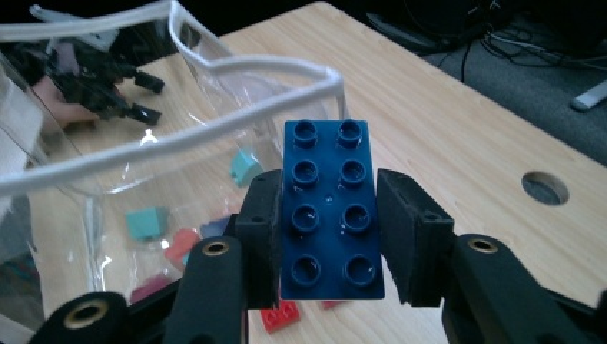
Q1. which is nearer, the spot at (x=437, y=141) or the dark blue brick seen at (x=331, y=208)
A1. The dark blue brick seen at (x=331, y=208), I think.

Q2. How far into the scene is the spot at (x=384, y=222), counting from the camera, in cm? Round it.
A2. It's roughly 9 centimeters from the lens.

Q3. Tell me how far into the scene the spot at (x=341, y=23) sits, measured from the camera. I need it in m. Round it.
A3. Looks like 0.60 meters.

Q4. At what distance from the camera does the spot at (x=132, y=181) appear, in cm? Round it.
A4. It's about 39 centimeters away.

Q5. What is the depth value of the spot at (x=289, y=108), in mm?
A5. About 162 millimeters.

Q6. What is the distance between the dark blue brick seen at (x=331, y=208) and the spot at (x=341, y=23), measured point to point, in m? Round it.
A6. Roughly 0.58 meters.

